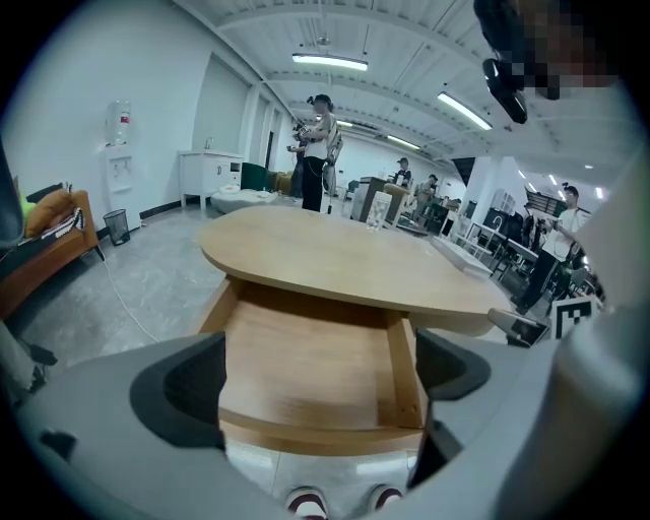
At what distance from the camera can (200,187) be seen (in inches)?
63.14

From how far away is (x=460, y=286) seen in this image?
1.078 feet

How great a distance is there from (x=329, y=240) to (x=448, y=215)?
444.7 cm

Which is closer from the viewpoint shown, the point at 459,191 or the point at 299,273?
the point at 299,273

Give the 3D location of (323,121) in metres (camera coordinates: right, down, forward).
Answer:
(-0.008, -1.567, 1.399)

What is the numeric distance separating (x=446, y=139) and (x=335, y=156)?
172.17 inches

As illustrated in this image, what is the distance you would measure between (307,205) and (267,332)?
6.268ft

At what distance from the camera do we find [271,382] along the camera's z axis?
18.5 cm

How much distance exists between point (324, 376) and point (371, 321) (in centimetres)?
15.5

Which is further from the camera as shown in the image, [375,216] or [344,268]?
[375,216]

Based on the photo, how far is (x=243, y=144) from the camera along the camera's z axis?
2.78m

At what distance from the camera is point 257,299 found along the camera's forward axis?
0.30 metres

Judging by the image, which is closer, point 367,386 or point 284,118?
point 367,386

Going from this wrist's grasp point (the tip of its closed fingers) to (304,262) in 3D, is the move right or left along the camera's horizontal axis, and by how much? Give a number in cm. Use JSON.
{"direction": "left", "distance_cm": 4.4}

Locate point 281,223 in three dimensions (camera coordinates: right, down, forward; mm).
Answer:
(-123, -102, 433)

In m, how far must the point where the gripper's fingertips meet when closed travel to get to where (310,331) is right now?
0.18

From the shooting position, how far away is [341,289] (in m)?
0.23

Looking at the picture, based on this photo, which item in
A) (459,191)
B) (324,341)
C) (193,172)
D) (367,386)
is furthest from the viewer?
(459,191)

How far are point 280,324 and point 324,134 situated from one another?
1.92m

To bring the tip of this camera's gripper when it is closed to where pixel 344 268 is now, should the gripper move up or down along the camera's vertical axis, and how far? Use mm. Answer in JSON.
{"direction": "up", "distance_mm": 35}

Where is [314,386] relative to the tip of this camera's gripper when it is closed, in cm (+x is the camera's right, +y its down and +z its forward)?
(-2.3, 14.0, 8.3)

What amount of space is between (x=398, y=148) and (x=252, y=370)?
6.22 meters

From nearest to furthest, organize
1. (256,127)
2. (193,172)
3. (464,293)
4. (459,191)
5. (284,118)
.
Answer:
(464,293)
(193,172)
(256,127)
(284,118)
(459,191)

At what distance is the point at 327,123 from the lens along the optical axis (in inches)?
55.05

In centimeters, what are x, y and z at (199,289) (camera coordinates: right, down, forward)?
(-65.6, 16.4, 67.2)

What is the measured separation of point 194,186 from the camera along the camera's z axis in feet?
5.21

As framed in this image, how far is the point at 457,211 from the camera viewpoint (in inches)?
142.63
